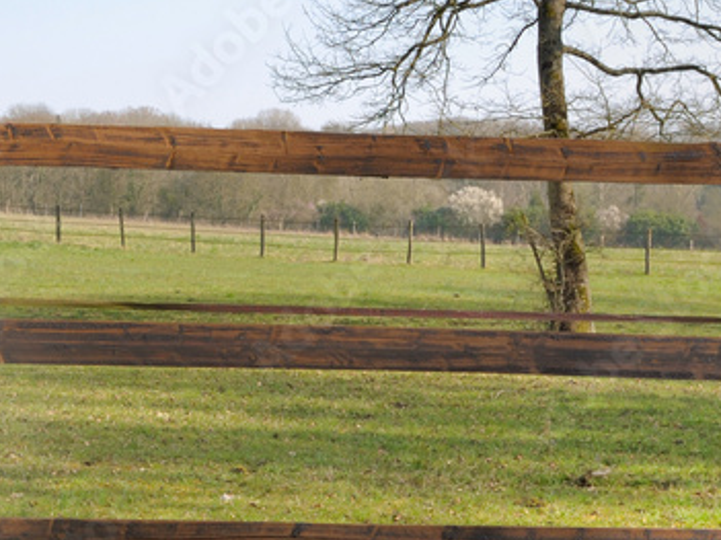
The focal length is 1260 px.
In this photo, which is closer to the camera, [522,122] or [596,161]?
[596,161]

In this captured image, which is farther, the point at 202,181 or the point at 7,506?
the point at 202,181

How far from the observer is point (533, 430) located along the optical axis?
13184 millimetres

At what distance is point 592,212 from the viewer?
23853mm

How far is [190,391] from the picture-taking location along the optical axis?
14959mm

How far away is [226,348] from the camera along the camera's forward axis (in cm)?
340

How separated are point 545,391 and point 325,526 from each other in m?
13.6

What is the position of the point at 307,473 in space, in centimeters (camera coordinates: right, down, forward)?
(-42, 157, 975)

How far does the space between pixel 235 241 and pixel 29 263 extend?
46.5 feet

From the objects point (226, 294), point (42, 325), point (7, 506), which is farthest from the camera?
point (226, 294)

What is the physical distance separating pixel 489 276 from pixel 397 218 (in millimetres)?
10864

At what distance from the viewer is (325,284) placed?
34.7 m

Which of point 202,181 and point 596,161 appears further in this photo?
point 202,181

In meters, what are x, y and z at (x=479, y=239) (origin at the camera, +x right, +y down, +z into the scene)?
(4.55, -1.20, 51.62)

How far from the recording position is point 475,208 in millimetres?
44742

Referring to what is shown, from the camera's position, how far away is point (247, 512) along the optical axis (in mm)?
8034

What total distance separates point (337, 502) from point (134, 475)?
5.38 feet

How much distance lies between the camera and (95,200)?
158 ft

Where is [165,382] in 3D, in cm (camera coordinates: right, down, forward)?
(-243, 141, 1552)

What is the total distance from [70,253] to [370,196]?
47.3ft

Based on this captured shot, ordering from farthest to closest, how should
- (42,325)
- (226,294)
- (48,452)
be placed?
(226,294) → (48,452) → (42,325)

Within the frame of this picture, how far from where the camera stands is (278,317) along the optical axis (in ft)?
72.8

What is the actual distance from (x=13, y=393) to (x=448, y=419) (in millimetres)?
4867
